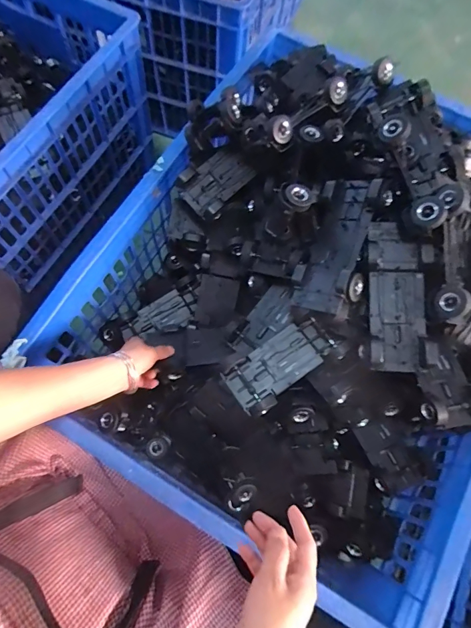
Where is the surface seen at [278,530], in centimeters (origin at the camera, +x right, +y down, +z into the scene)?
(4.1, 21.3, 37.3)

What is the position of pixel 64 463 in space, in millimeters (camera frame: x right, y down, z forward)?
(-246, 214, 527)

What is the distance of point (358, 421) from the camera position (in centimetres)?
57.2

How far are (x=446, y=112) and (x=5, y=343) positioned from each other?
826mm

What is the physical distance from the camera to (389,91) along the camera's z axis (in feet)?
2.009

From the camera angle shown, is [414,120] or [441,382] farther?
[414,120]

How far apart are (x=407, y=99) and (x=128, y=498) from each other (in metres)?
0.746

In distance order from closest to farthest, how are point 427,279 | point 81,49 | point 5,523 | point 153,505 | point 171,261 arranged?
point 5,523
point 427,279
point 153,505
point 171,261
point 81,49

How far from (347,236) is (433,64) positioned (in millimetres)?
1158

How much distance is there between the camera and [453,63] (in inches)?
51.49

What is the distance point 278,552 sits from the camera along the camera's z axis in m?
0.348

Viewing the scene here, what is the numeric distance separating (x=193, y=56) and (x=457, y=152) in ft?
2.145

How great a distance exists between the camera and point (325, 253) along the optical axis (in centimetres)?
54.0

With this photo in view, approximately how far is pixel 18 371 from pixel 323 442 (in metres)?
0.458

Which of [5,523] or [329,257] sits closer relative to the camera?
[5,523]

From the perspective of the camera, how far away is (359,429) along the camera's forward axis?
60.1 centimetres

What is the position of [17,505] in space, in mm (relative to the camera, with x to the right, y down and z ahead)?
(-257, 225, 429)

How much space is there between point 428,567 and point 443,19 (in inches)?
67.15

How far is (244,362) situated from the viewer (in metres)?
0.537

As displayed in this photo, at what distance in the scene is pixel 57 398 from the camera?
1.438ft

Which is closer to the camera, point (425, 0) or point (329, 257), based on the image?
point (329, 257)

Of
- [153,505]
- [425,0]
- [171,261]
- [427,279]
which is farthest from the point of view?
[425,0]

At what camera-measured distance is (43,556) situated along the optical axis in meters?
0.403
